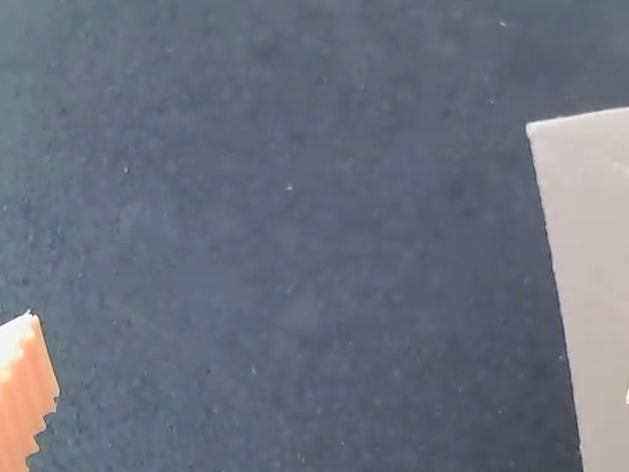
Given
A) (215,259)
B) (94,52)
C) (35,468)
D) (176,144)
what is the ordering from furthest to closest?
(94,52) > (176,144) > (215,259) > (35,468)

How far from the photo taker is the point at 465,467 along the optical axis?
0.272 metres

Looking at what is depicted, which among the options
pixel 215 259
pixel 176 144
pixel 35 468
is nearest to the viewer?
pixel 35 468

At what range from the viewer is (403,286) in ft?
0.996

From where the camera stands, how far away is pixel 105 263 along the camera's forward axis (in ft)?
1.006

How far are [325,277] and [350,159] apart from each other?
0.180ft

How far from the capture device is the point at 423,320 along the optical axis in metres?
0.298

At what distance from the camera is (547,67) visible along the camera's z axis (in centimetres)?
35.3

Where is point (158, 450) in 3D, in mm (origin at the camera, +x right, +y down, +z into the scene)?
(-59, 81, 274)

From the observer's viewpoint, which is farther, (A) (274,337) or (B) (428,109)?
(B) (428,109)

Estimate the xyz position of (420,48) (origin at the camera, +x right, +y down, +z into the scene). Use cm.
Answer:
(5.0, -8.9, 35.6)

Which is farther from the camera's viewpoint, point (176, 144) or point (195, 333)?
point (176, 144)

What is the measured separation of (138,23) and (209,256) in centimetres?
13.4

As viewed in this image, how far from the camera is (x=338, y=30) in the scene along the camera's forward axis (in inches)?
14.20

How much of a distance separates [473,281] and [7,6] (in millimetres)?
280

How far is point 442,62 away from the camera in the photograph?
35.3 cm

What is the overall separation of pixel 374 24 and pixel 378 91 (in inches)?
1.61

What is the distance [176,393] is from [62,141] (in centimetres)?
12.9

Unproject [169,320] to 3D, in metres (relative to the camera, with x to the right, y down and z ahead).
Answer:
(-0.057, 0.033, 0.296)

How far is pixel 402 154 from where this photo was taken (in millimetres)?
330

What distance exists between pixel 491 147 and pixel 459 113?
0.022 meters

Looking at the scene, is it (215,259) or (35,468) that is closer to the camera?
(35,468)

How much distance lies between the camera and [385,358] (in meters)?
0.291
